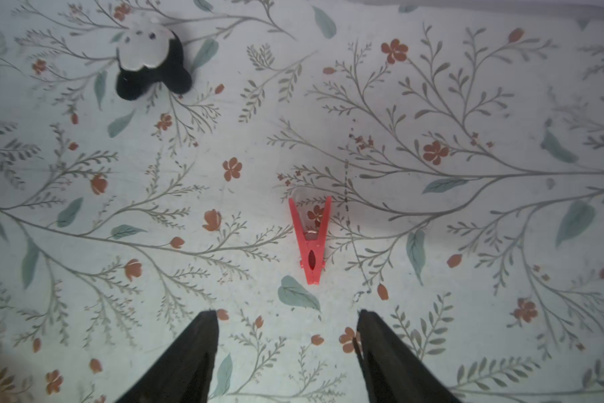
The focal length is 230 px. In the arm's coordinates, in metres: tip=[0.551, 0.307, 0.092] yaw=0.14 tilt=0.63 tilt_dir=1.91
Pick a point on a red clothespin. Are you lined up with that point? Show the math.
Red clothespin: pixel (310, 239)
Spot straight below the gripper: (301, 289)
Gap right in the image ≈ 0.008 m
Gap up in the image ≈ 0.033 m
Image right, in the arm's axes = (cos(yaw), sin(yaw)) = (cos(0.14), sin(0.14)) = (0.990, 0.140)
Image up, in the arm's axes = (-sin(yaw), cos(yaw)) = (-0.140, 0.990)
Move = gap right × image right + gap up × image up = 0.008 × (0.990, 0.140) + 0.033 × (-0.140, 0.990) = (0.003, 0.034) m
New position = tip + move = (0.551, 0.307) + (0.003, 0.034) = (0.554, 0.341) m
Length of the move = √(0.003² + 0.034²) = 0.034 m
Lined up (within 0.02 m)? 0.034 ≥ 0.02, so no
